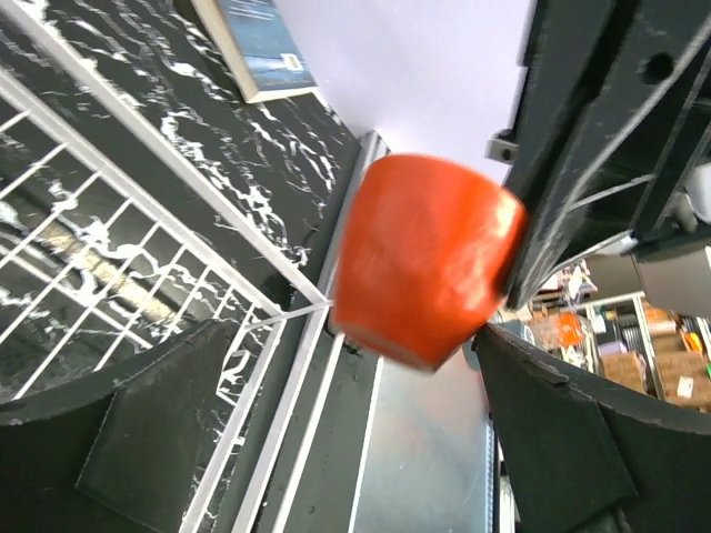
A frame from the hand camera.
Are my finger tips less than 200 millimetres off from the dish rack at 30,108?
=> No.
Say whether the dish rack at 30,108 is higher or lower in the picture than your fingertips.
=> Higher.
